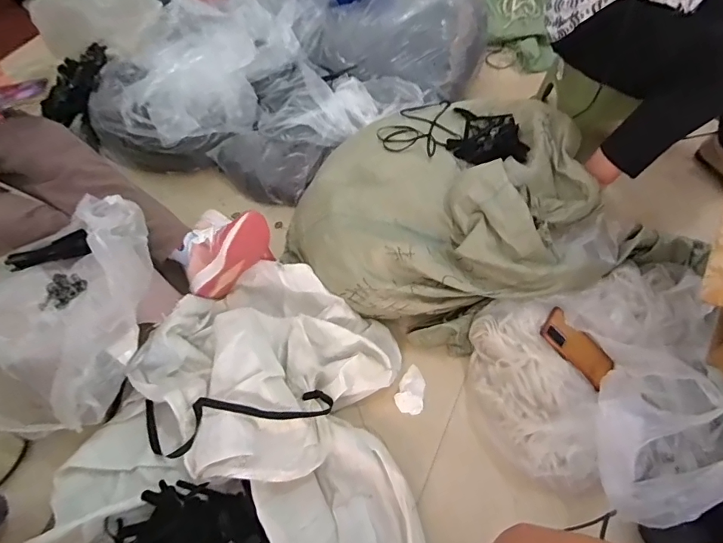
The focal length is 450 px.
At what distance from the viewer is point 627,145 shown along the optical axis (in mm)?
905

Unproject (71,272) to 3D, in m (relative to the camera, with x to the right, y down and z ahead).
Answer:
(-0.521, 0.006, 0.852)

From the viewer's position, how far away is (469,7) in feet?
4.32

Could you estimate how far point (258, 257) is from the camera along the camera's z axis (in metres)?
0.95

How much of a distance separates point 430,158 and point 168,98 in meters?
0.68

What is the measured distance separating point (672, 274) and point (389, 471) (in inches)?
26.95

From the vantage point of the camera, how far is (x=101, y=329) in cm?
72.3

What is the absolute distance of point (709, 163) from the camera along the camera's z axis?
112.2 cm

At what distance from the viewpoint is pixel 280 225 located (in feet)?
3.69

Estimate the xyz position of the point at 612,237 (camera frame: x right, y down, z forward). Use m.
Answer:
(0.511, -0.067, 0.873)

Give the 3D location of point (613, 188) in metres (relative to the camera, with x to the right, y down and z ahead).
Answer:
(0.664, -0.216, 1.140)

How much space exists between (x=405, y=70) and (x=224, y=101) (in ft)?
1.57

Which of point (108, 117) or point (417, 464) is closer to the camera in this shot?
point (417, 464)

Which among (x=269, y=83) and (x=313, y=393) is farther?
(x=269, y=83)

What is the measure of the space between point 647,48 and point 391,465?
3.012 feet

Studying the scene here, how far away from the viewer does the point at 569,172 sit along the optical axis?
915 millimetres

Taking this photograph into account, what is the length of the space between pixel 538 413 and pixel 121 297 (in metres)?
0.73

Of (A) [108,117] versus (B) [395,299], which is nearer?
(B) [395,299]

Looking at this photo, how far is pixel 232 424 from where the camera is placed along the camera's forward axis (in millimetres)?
743

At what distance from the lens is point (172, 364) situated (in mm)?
864

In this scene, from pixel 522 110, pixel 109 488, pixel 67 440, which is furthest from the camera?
pixel 522 110

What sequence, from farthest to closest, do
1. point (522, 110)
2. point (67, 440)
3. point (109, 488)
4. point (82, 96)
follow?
point (82, 96), point (522, 110), point (67, 440), point (109, 488)

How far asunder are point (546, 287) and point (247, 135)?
0.81 metres
